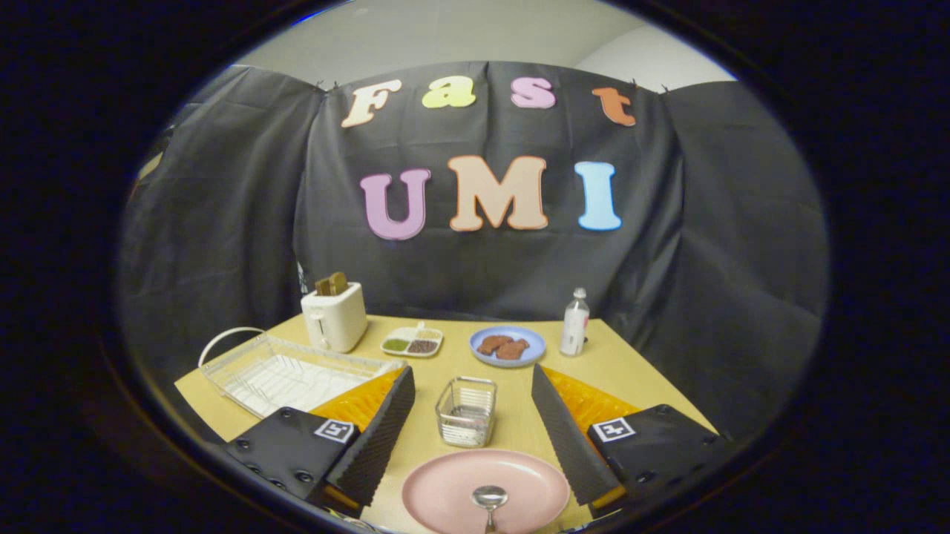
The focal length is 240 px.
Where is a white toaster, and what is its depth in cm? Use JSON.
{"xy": [335, 312], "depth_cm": 53.7}
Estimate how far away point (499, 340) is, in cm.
64.9
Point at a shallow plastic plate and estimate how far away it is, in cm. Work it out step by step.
Pixel: (516, 332)
Edge pixels: (470, 346), (545, 346)
Size in the image = 545 − 470 = 75 px
Actual size ≈ 20.3 cm
Depth = focal length × actual size ÷ size in the image = 240 × 20.3 ÷ 75 = 65.0 cm
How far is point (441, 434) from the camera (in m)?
0.30
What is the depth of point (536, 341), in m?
0.64
